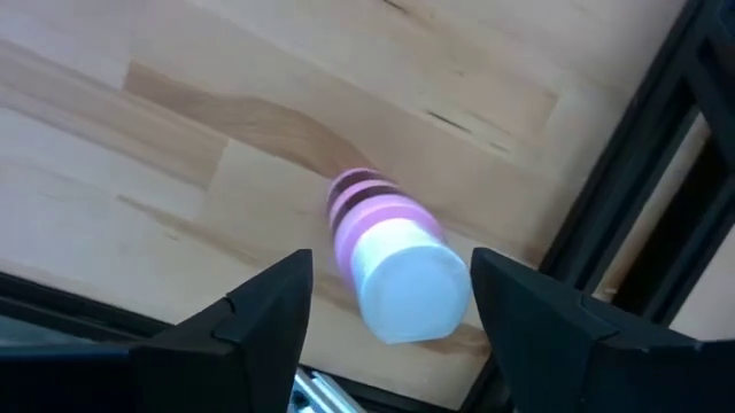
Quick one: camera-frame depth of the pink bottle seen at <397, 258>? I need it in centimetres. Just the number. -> 8.5
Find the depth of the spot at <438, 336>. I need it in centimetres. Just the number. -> 9.0
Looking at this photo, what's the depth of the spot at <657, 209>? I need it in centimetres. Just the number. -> 19.6
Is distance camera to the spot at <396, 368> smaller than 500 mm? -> Yes
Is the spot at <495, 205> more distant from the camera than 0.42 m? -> No
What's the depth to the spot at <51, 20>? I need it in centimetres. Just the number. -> 14.8
